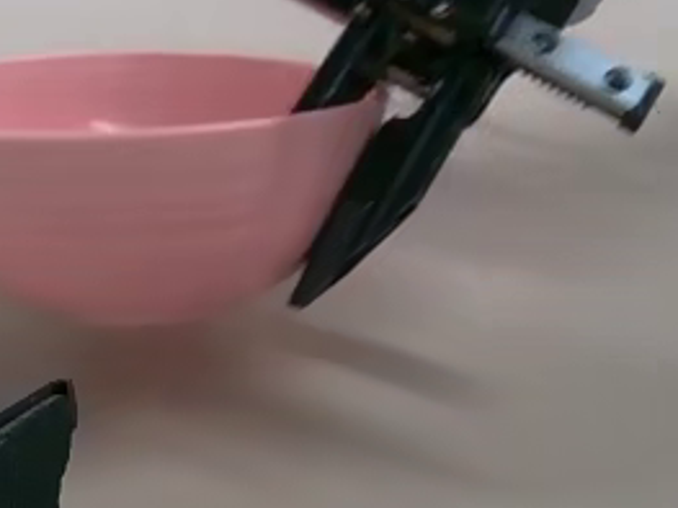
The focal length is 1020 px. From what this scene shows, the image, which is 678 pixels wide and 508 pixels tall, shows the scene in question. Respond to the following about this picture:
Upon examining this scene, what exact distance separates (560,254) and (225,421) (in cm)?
13.3

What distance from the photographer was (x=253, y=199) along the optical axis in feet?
0.81

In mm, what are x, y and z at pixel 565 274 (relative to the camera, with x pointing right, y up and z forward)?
(73, -7, 330)

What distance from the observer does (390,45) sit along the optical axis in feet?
0.87

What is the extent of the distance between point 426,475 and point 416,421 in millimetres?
19

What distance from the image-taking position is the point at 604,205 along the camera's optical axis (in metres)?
0.37

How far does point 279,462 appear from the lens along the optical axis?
0.26m

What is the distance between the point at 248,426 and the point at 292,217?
0.189 ft

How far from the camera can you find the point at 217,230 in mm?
247

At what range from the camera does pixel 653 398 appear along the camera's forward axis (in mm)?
287

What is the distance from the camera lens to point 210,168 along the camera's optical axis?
0.23 meters

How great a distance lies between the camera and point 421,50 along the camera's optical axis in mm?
267

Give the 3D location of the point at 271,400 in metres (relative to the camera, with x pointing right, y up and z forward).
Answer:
(-0.018, -0.041, 0.278)

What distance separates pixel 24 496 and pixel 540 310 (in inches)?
9.67

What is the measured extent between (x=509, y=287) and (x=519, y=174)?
70 mm

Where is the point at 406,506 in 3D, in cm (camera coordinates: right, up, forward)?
(1.7, -6.4, 25.2)

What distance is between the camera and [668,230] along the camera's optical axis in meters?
0.35

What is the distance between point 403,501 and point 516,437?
0.04m
